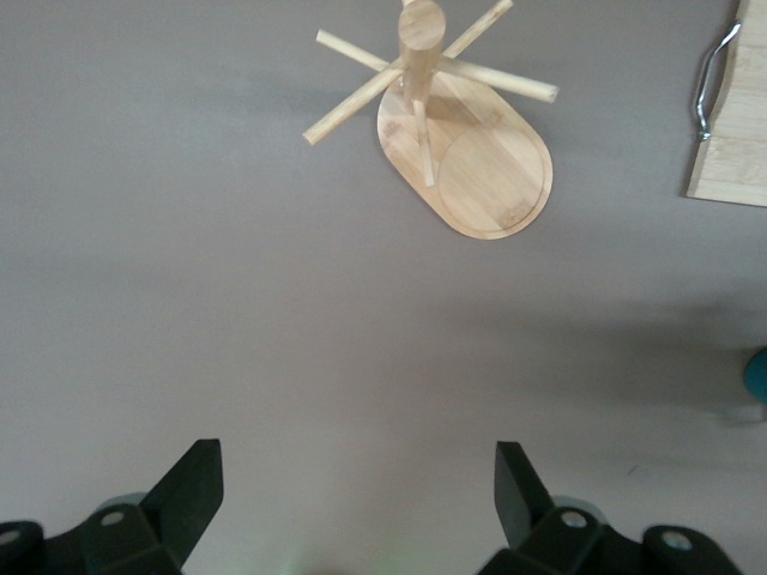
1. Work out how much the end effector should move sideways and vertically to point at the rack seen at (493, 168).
Right 0.128m, up 0.169m
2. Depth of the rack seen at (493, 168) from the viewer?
Around 0.518m
